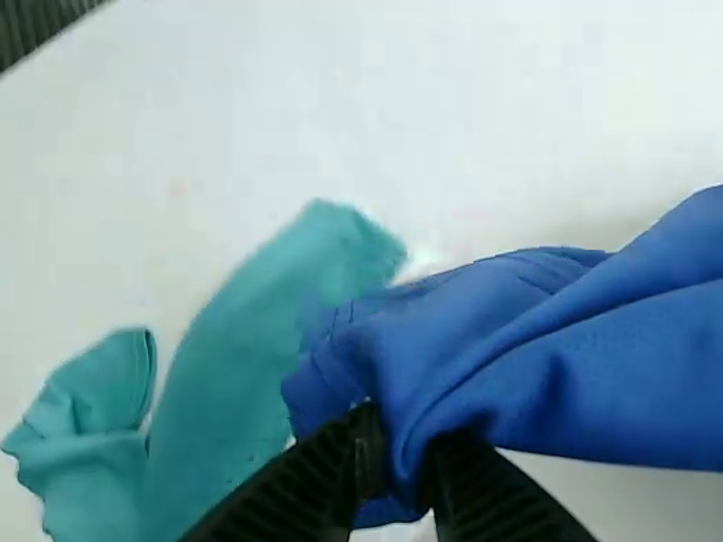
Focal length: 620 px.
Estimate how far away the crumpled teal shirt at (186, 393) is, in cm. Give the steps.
Real size ≈ 26.0 cm
Edges: (42, 525), (374, 223)
Apparent size = √((374 - 42)² + (525 - 223)²) = 449 px
Distance from the camera = focal length × real size / apparent size = 620 × 26.0 / 449 = 35.9 cm
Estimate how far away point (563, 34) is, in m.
0.306
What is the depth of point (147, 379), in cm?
36.6
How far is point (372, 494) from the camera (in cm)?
12.2
